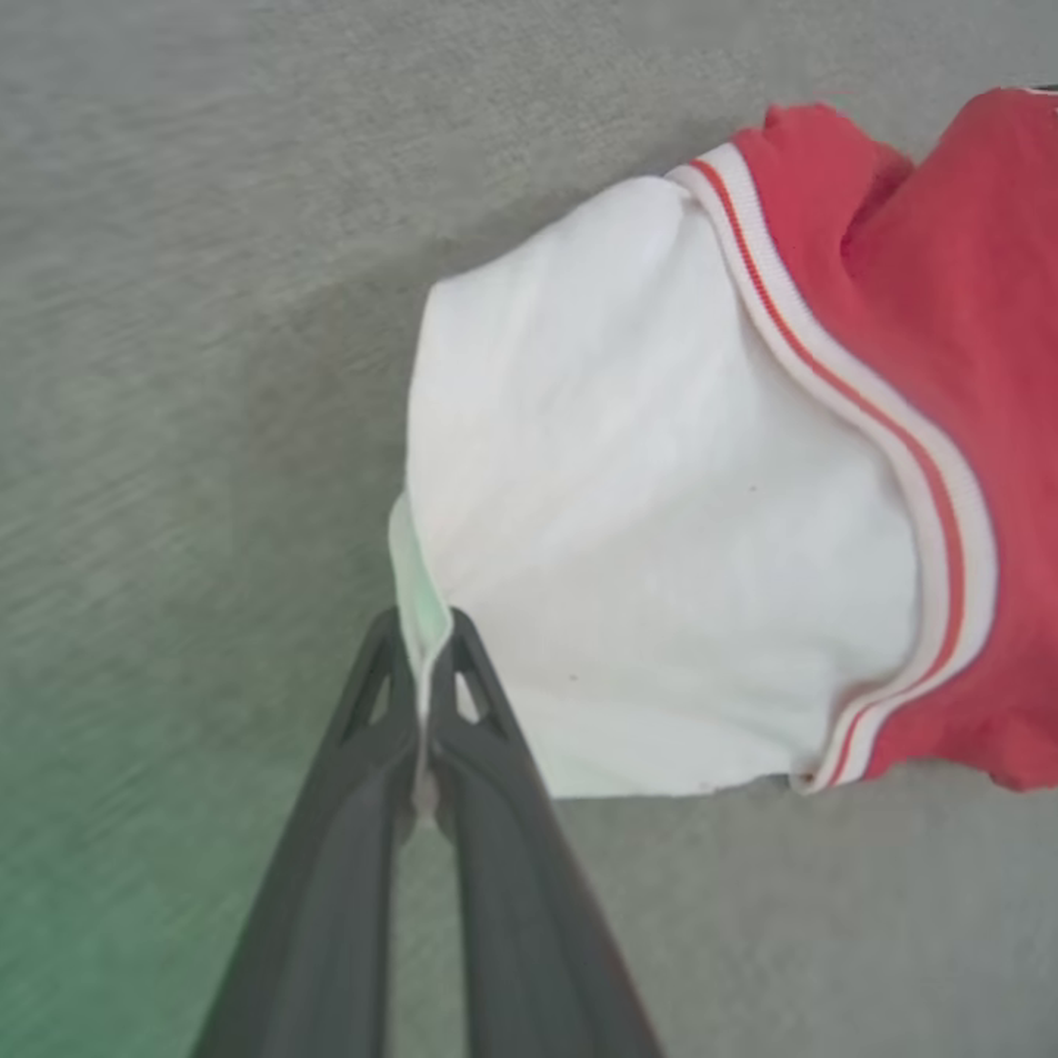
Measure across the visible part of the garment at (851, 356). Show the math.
True span ≈ 15.9 cm
Edge pixels: (848, 123), (859, 779)
Apparent span = √((859 - 848)² + (779 - 123)²) = 656 px
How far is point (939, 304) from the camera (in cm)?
15.5
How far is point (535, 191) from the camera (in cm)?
16.6
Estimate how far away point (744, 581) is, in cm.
13.7
